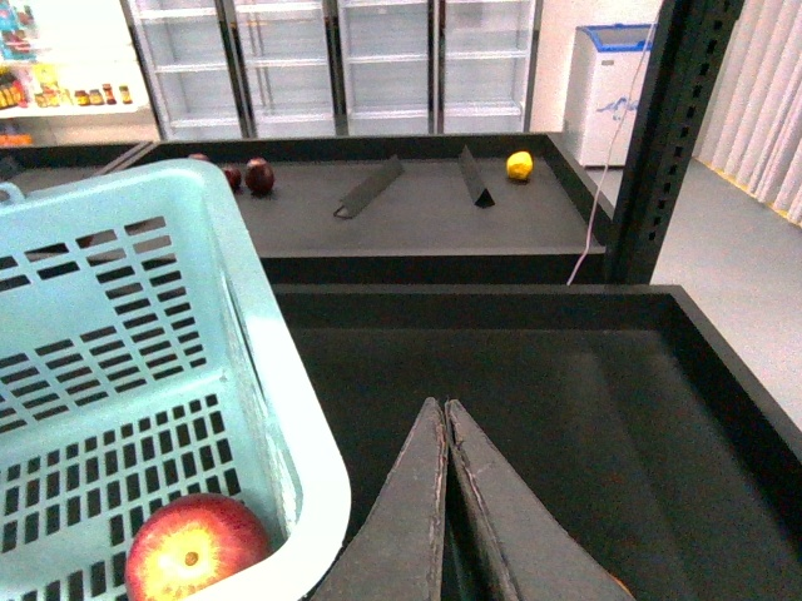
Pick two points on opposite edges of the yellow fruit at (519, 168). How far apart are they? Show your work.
Real span ≈ 8.1 cm
Edge pixels: (519, 150), (519, 182)
Span in pixels = 182 - 150 = 32 px
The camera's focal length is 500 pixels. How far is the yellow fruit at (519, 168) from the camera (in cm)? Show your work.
Distance from the camera = focal length × real span / span in pixels = 500 × 8.1 / 32 = 126.6 cm
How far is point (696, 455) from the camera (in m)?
0.58
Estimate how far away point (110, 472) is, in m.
0.38
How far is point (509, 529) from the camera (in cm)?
6.5
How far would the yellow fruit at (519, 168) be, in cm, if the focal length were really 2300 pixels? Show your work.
Distance from the camera = focal length × real span / span in pixels = 2300 × 8.1 / 32 = 582.2 cm
